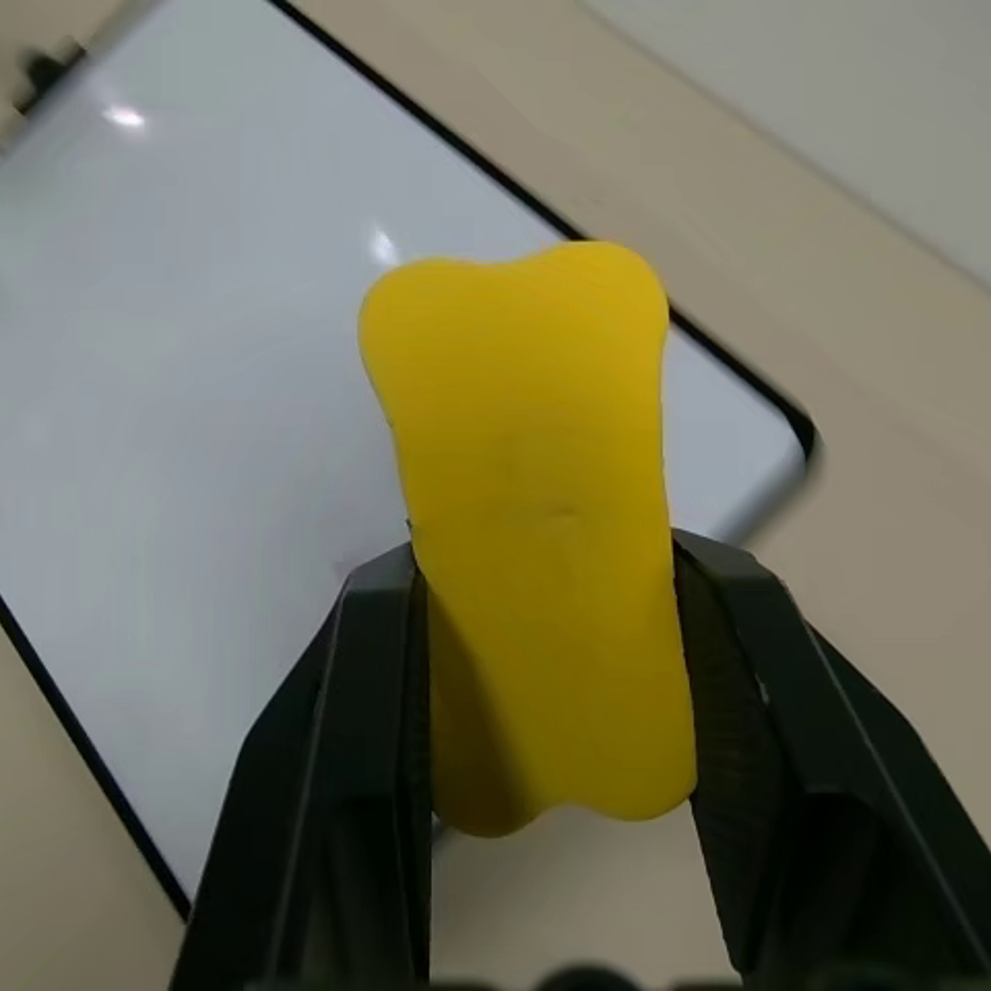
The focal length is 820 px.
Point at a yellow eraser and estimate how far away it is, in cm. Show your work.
Pixel: (527, 537)
Opposite edges: (506, 262), (564, 804)
Apparent size = √((564 − 506)² + (804 − 262)²) = 545 px
Actual size ≈ 5.9 cm
Depth = focal length × actual size / apparent size = 820 × 5.9 / 545 = 8.9 cm
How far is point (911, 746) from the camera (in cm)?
6.4
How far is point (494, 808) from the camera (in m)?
0.09
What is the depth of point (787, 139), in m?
0.28
